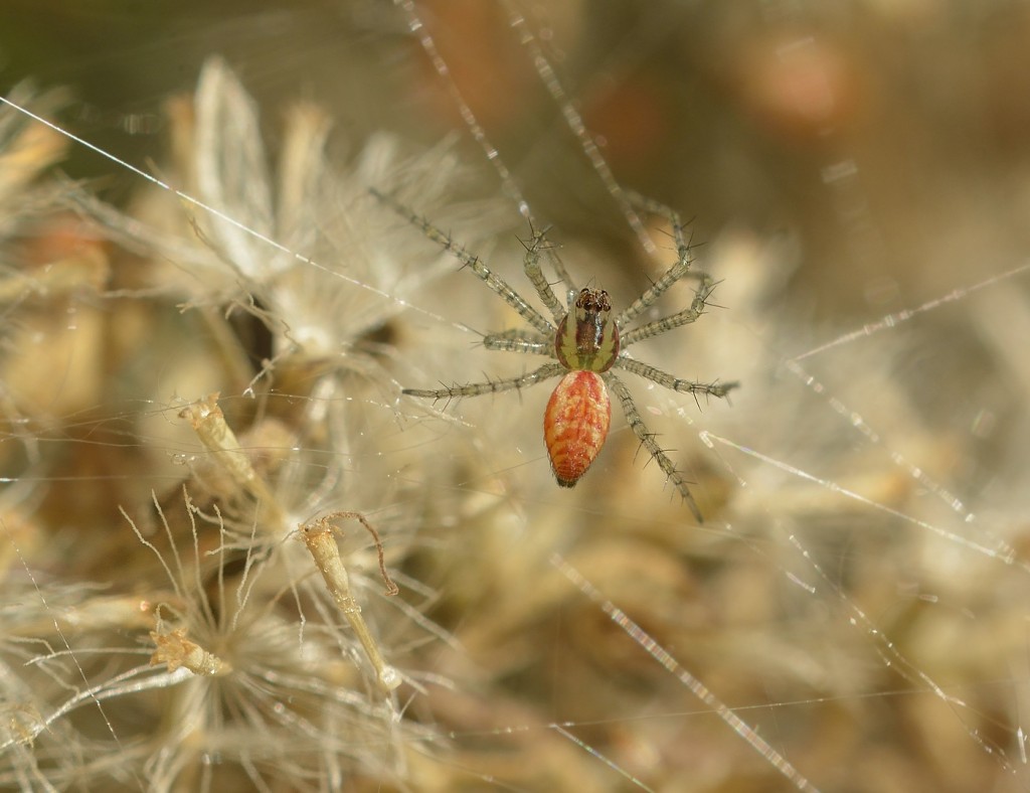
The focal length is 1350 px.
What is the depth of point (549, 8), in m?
0.048
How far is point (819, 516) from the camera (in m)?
0.036
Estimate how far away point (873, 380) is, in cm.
4.2
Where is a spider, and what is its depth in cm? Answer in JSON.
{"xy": [582, 350], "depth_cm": 3.5}
